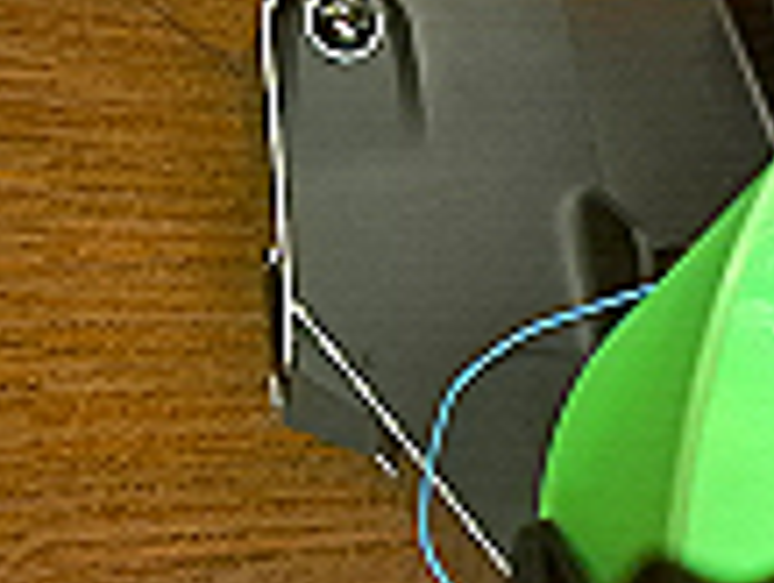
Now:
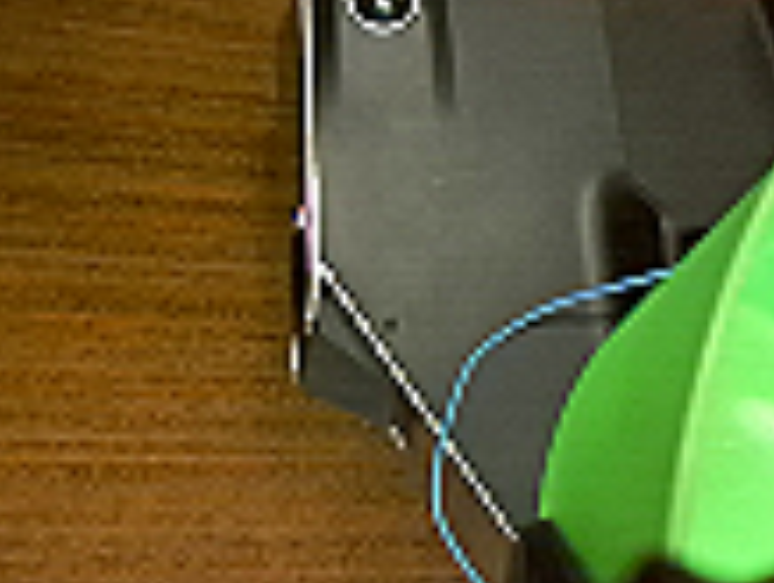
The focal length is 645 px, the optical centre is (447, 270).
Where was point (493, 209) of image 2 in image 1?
[469, 235]
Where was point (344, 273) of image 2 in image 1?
[317, 309]
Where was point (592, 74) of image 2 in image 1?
[562, 91]
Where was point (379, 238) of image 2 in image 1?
[355, 273]
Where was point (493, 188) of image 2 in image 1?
[468, 214]
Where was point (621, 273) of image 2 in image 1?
[601, 292]
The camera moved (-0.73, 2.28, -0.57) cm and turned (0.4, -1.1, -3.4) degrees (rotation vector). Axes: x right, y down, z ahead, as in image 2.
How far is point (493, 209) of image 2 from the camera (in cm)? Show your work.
Same point in image 1: (469, 235)
Lens distortion: small
Corrected for the turn = (469, 235) rotated by (-0.4, 1.1, 3.4) degrees = (483, 241)
Shift in y = 241 - 209 = 32 px
Pixels from centre = 241 - 270 = -29 px
Depth = (focal length * move down - pixels from centre * move ahead) / shift = (645 * 2.28 - (-29) * (-0.57)) / 32 = (1470.6 - 16.53) / 32 = 1454.07 / 32 = 45.4 cm
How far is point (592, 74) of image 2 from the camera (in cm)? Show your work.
Same point in image 1: (562, 91)
Lens distortion: small
Corrected for the turn = (562, 91) rotated by (-0.4, 1.1, 3.4) degrees = (585, 103)
Shift in y = 103 - 74 = 29 px
Pixels from centre = 103 - 270 = -167 px
Depth = (focal length * move down - pixels from centre * move ahead) / shift = (645 * 2.28 - (-167) * (-0.57)) / 29 = (1470.6 - 95.19) / 29 = 1375.41 / 29 = 47.4 cm
